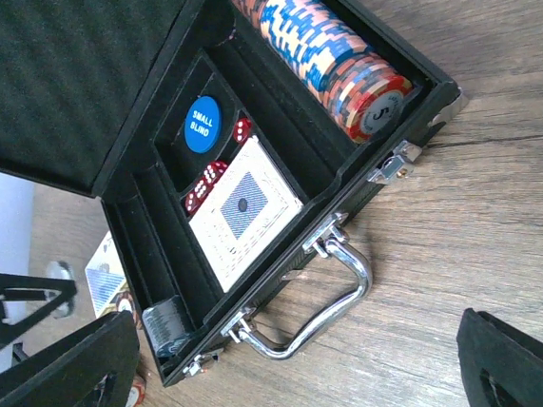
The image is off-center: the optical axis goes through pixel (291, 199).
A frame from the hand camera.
Please provide the x, y, z coordinates, in inches, of the case handle in a frame centered at the closed fingertips of the gripper and aligned with the camera (x right, y up, z backward).
(0.8, 0.5, -4.5)
In inches, how far is the blue disc from the fingertips along x, y and z, given camera axes x right, y up, z backward? Positive values mean it lies in that axis's positive direction from the fingertips.
(-3.0, 4.0, -8.6)
